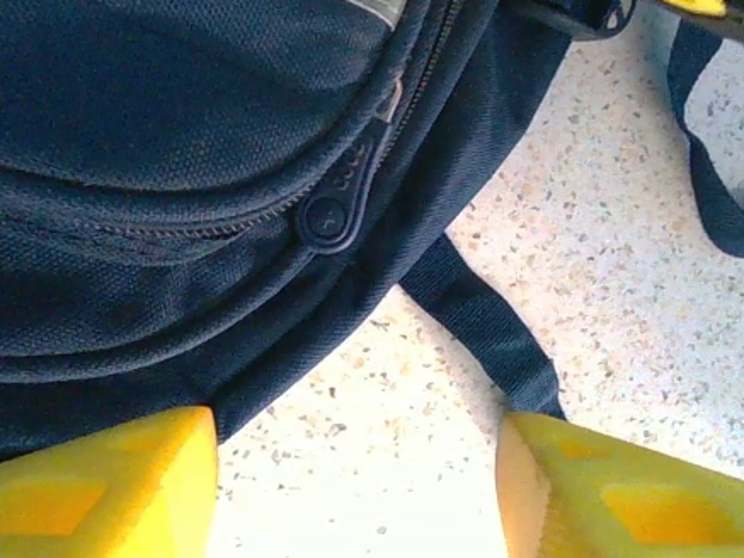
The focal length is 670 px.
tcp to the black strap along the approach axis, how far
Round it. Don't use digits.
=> Twelve centimetres.
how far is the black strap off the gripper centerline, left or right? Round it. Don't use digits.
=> Five centimetres right.
